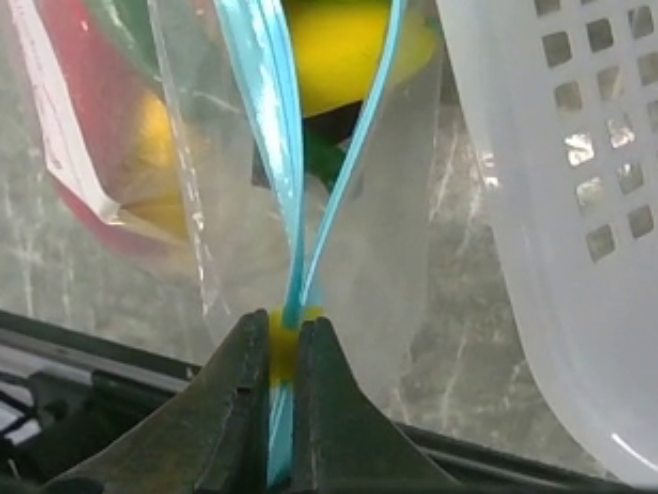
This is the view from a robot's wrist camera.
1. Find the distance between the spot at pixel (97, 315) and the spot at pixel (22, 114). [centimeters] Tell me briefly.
About 13.4 cm.
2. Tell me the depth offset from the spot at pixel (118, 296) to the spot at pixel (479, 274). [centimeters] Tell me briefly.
About -18.9 cm.
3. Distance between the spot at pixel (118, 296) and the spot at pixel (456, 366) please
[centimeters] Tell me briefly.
Around 24.4 cm, point to point.
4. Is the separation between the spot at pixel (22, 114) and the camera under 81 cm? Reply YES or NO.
YES
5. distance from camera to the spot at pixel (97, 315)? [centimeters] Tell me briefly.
Approximately 53.5 cm.
